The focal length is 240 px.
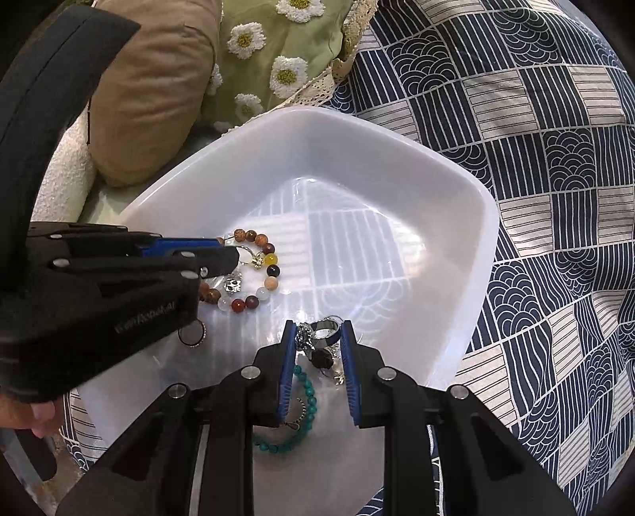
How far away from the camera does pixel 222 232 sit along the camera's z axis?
0.199m

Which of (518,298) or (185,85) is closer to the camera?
(185,85)

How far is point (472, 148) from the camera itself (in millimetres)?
206

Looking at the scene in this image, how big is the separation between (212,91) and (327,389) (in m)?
0.319

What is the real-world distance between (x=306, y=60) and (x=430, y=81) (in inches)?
5.28

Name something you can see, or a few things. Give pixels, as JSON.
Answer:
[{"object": "dark ring", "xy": [191, 333]}, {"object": "turquoise bead bracelet", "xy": [306, 397]}]

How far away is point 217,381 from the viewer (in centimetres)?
14.1

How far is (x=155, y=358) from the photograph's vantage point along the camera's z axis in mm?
144

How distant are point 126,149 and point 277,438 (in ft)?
0.892

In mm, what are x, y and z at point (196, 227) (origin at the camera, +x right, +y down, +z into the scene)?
(-95, -29, 176)

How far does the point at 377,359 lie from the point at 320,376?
68 mm

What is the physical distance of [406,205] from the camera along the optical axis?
199mm

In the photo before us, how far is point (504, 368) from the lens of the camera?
0.458ft

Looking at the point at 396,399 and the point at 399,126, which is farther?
the point at 399,126

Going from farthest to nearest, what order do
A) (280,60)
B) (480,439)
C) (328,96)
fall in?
(328,96), (280,60), (480,439)

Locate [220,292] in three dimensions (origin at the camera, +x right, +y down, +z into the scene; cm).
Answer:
(-7.1, 2.1, 17.1)

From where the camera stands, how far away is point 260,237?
18.8 cm

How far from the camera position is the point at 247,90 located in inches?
8.05
